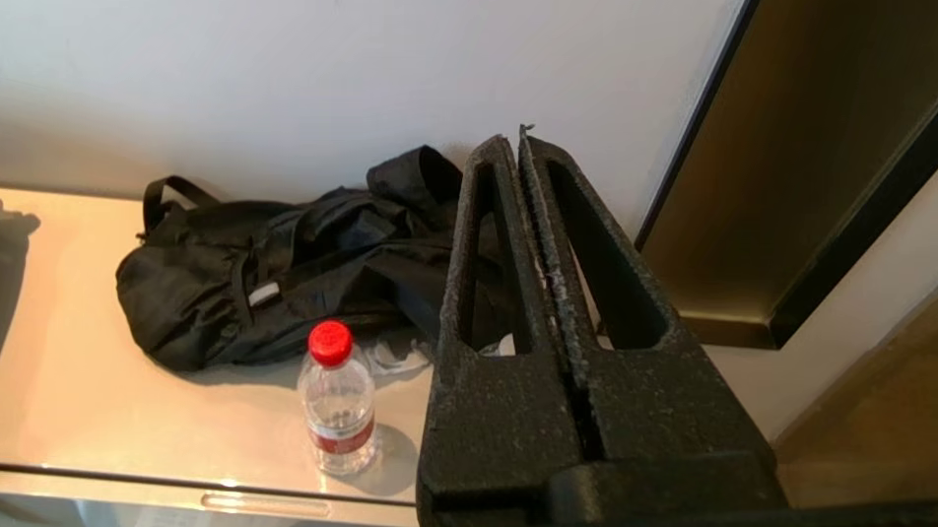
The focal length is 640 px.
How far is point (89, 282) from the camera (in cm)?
79.7
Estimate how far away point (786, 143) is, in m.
0.80
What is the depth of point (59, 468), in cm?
64.5
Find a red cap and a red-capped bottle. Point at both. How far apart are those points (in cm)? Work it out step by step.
Red cap: at (331, 336), depth: about 50.3 cm
Red-capped bottle: at (335, 380), depth: about 51.0 cm
Difference across the image: about 3.7 cm
Depth difference = 51.0 - 50.3 = 0.7 cm
Total distance = sqrt(difference across the image^2 + depth difference^2) = sqrt(3.7^2 + 0.7^2) = 3.8 cm
